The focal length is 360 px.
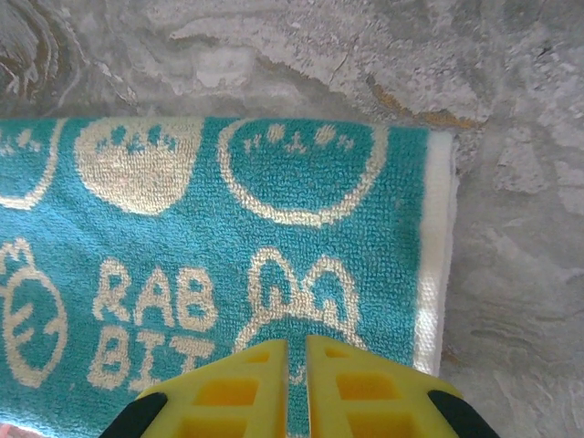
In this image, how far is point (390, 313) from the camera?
3.95 inches

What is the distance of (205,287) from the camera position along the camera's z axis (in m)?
0.122

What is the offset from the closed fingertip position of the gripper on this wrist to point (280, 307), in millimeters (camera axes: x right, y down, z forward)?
(-5, -8, 20)

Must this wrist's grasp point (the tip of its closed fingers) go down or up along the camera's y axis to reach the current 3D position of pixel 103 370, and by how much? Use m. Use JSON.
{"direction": "down", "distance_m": 0.023}

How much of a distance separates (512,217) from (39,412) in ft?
0.614

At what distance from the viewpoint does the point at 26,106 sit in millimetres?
164

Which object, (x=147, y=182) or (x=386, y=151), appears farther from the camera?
(x=147, y=182)

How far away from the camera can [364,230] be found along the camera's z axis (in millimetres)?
100

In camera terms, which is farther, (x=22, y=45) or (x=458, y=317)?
(x=22, y=45)

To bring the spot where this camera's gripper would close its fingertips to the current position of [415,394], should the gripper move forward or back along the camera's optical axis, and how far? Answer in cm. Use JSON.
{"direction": "back", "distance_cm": 3.1}

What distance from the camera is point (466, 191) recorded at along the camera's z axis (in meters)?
0.113

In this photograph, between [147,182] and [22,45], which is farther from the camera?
[22,45]

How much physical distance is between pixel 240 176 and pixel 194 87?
0.053 m

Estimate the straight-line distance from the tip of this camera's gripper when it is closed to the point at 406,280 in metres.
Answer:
0.036

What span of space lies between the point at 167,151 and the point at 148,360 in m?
0.077

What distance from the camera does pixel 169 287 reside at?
5.02 inches

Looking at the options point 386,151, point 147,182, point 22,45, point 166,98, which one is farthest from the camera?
point 22,45

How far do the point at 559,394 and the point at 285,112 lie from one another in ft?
0.415

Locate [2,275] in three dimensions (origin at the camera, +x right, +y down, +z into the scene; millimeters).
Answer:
(-124, 24, 150)

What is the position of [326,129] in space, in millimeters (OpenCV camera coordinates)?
(10, -26, 104)

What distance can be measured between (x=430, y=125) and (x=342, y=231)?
4.7 cm

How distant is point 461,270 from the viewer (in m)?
0.114

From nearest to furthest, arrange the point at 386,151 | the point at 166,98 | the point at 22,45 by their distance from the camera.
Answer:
1. the point at 386,151
2. the point at 166,98
3. the point at 22,45

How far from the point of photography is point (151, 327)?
132 millimetres

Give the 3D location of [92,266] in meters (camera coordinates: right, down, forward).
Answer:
(-0.078, 0.018, 0.138)

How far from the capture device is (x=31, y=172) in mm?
135
